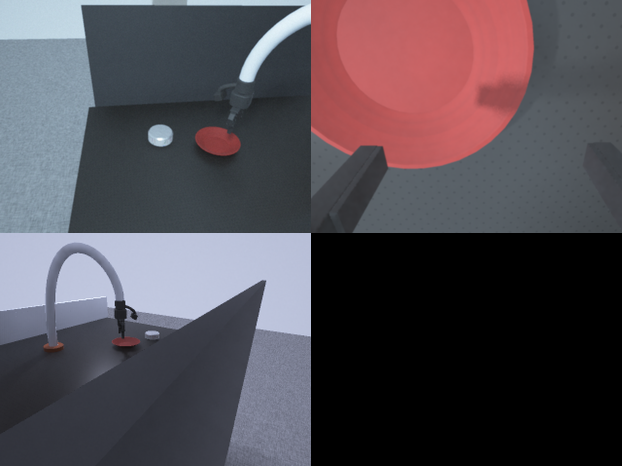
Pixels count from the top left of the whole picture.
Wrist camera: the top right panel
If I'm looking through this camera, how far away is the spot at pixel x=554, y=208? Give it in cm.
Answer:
20.8 centimeters.
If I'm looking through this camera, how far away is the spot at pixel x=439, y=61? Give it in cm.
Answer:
14.8 centimeters.
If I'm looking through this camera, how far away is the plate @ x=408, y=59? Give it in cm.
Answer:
14.9 centimeters.
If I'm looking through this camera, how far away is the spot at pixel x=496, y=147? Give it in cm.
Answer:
18.1 centimeters.
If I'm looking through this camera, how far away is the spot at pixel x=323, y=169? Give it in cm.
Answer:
19.5 centimeters.
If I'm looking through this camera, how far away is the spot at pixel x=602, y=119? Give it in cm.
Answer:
16.7 centimeters.
